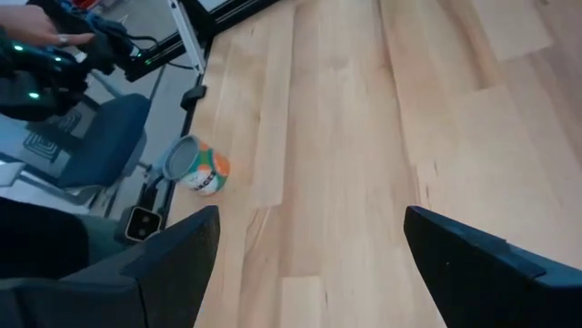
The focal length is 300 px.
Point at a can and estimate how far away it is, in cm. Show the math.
Position in the image: (196, 167)
Edges: (169, 152), (226, 178)
Apparent size = sqrt((226 - 169)**2 + (178 - 152)**2) = 63 px
Real size ~ 8.2 cm
Depth = focal length * real size / apparent size = 300 * 8.2 / 63 = 39.0 cm
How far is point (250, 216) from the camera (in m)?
0.35
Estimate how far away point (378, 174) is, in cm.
28.8
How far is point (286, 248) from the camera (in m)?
0.30
